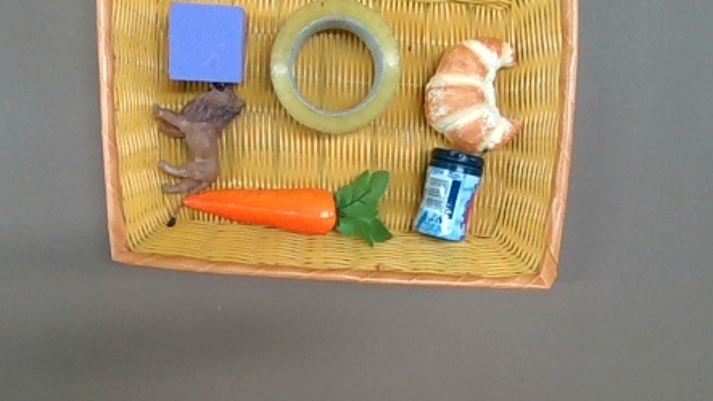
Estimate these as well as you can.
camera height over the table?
23.5 in
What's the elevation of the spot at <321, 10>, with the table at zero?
1.9 in
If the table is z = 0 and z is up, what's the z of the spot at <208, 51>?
2.7 in
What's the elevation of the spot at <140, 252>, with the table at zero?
2.4 in
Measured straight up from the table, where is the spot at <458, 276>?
2.3 in
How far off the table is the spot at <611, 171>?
0.0 in
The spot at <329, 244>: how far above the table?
1.1 in
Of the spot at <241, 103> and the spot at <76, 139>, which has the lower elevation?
the spot at <76, 139>
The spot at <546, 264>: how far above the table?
2.3 in
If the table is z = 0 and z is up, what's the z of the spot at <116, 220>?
2.6 in
